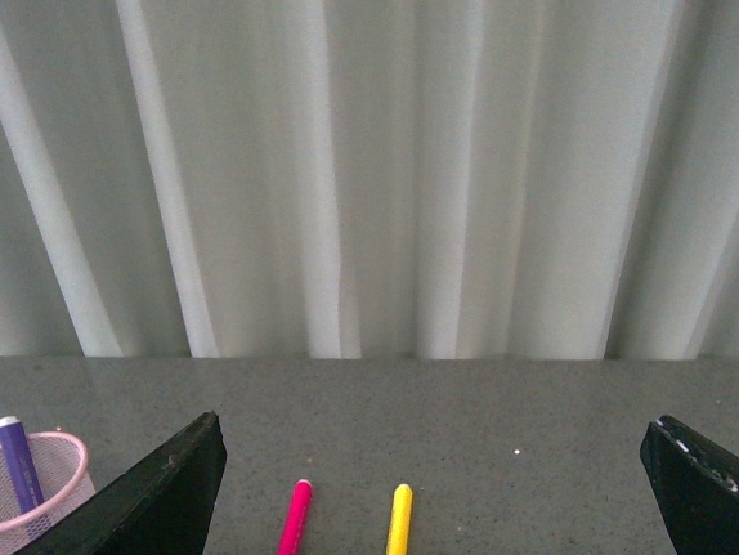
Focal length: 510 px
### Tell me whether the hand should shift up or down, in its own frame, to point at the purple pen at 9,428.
down

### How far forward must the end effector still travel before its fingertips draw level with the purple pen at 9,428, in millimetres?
192

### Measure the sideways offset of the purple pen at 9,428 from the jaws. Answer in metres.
0.270 to the left

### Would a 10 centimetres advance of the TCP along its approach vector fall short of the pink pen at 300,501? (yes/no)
Yes

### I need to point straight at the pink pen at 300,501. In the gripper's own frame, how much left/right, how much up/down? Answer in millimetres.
79 to the left and 286 down

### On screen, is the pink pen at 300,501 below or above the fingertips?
Below

